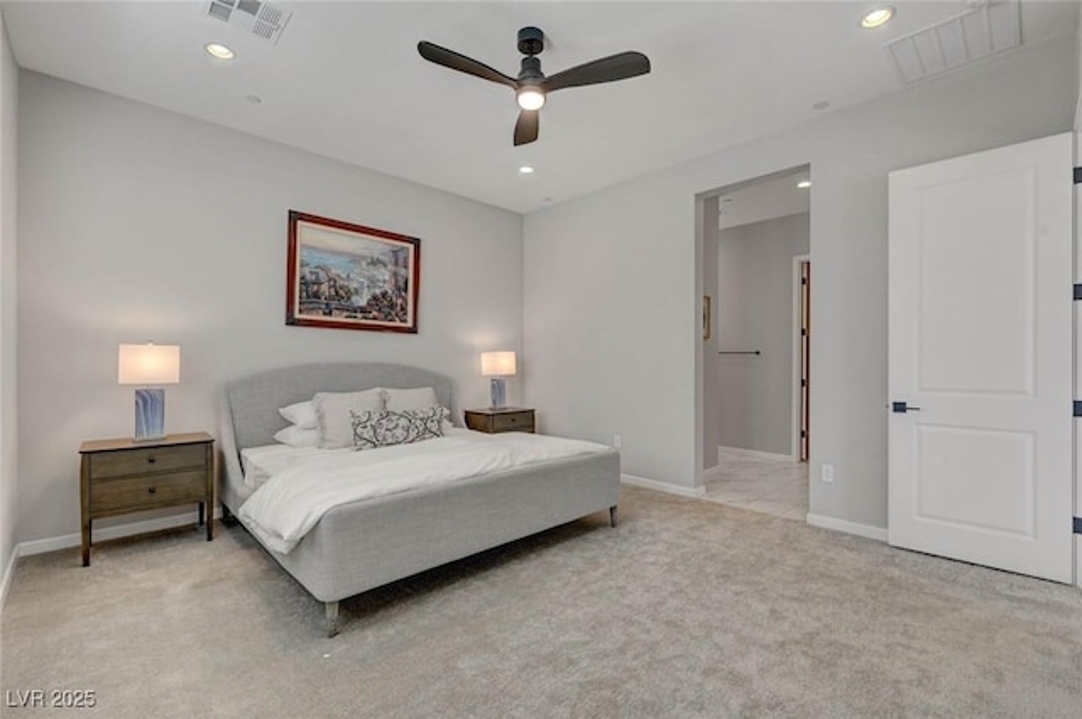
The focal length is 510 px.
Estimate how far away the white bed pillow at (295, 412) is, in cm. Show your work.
Endpoints: (278, 411), (316, 411)
Actual size ≈ 28.1 cm
Size in pixels = 316 - 278 = 38 px
Distance = focal length * actual size / size in pixels = 510 * 28.1 / 38 = 377.1 cm
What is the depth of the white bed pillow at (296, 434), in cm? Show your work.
Endpoints: (274, 434), (318, 441)
Actual size ≈ 32.0 cm
Size in pixels = sqrt((318 - 274)^2 + (441 - 434)^2) = 45 px
Distance = focal length * actual size / size in pixels = 510 * 32.0 / 45 = 362.7 cm
